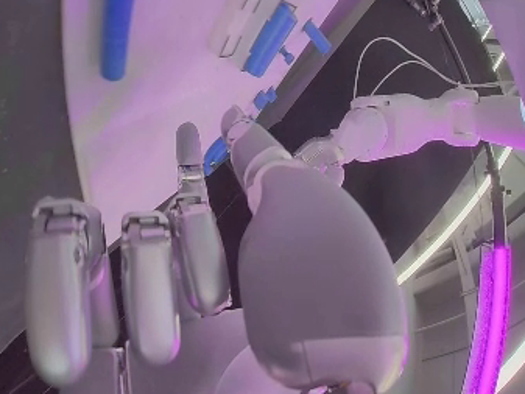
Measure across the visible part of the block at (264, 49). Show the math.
Actual size ≈ 6.4 cm
Opposite edges: (250, 74), (291, 6)
Size in the image = √((291 − 250)² + (74 − 6)²) = 79 px
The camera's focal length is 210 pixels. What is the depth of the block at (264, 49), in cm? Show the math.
Depth = focal length × actual size / size in the image = 210 × 6.4 / 79 = 17.0 cm
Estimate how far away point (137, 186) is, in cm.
23.5
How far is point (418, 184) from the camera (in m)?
0.78
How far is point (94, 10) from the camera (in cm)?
6.9
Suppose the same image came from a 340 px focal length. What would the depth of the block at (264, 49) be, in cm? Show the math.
Depth = focal length × actual size / size in the image = 340 × 6.4 / 79 = 27.5 cm
